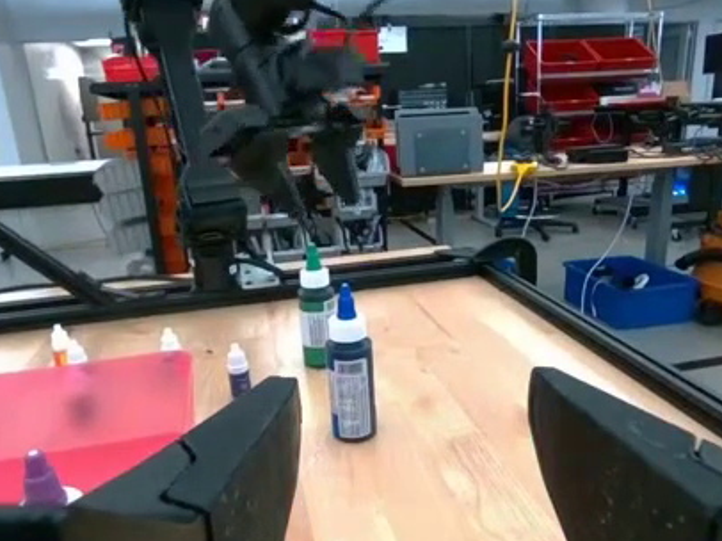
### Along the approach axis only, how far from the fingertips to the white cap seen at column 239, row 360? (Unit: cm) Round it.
36

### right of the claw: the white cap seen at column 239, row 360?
Nope.

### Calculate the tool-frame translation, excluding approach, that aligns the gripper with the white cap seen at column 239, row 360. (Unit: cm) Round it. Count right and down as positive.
[-12, 18]

